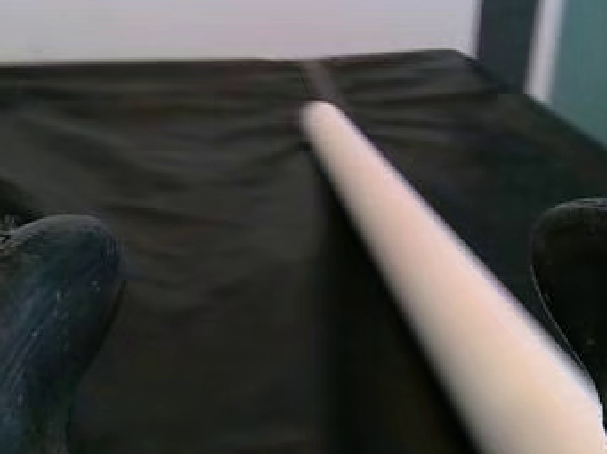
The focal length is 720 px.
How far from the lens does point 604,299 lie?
0.272 ft

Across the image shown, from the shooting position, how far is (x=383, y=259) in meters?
0.286

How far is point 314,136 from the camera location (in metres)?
0.455

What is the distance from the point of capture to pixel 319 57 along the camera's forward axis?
2.251ft

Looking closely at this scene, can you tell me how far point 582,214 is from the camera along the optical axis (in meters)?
0.092

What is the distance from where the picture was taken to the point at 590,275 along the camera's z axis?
0.086m
